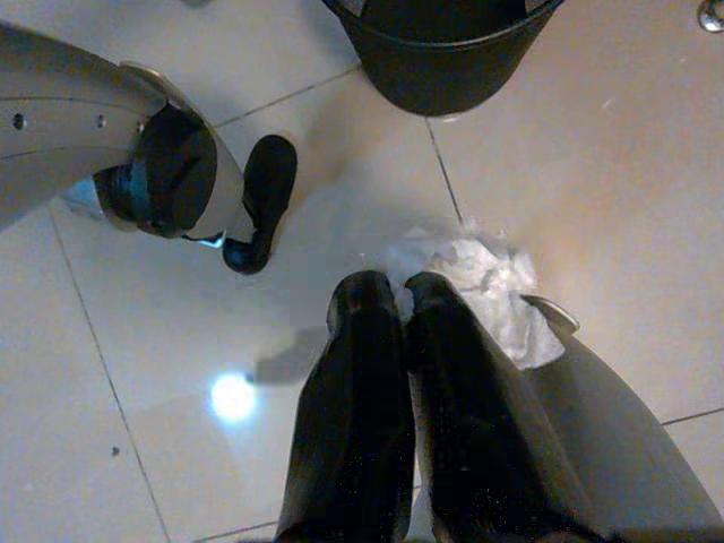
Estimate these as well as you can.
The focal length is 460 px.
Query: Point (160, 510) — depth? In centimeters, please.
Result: 70.6 cm
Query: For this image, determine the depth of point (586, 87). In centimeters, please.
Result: 58.0 cm
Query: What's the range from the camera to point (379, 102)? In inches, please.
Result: 24.2 in
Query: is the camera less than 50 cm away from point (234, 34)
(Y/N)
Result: N
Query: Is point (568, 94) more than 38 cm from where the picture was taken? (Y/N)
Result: Y
